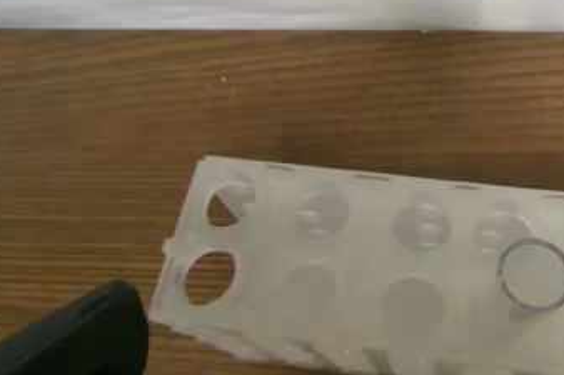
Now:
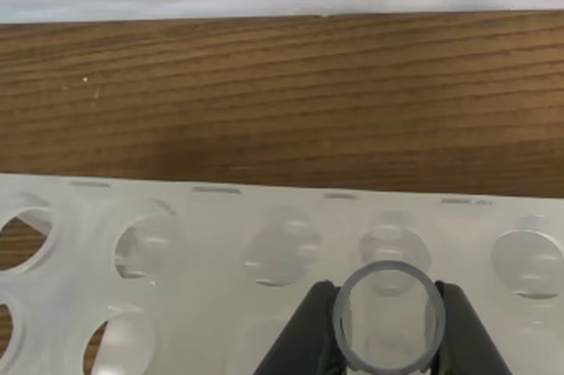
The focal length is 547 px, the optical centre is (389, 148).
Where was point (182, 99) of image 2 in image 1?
[304, 99]
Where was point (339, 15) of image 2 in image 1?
[437, 32]
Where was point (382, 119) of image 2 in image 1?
[474, 124]
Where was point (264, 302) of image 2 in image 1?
[412, 261]
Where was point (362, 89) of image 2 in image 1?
[457, 97]
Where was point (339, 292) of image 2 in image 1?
on the gripper
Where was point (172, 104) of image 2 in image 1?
[295, 103]
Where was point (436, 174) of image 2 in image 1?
[520, 174]
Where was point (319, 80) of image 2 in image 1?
[420, 88]
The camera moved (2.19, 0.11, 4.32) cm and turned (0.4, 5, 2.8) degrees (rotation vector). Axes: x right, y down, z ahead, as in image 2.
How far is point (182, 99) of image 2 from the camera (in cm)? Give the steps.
Same point in image 1: (304, 99)
Lens distortion: small
Corrected for the turn = (304, 99) rotated by (-0.4, -5, -2.8) degrees = (252, 107)
Shift in x = 252 - 182 = 70 px
Pixels from centre = 252 - 389 = -137 px
Depth = (focal length × move right - pixels from centre × move ahead) / shift = (547 × 2.19 - (-137) × 4.32) / 70 = (1197.93 - (-591.84)) / 70 = 1789.77 / 70 = 25.6 cm
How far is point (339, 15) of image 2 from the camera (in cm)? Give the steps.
Same point in image 1: (437, 32)
Lens distortion: small
Corrected for the turn = (437, 32) rotated by (-0.4, -5, -2.8) degrees = (384, 35)
Shift in x = 384 - 339 = 45 px
Pixels from centre = 384 - 389 = -5 px
Depth = (focal length × move right - pixels from centre × move ahead) / shift = (547 × 2.19 - (-5) × 4.32) / 45 = (1197.93 - (-21.6)) / 45 = 1219.53 / 45 = 27.1 cm
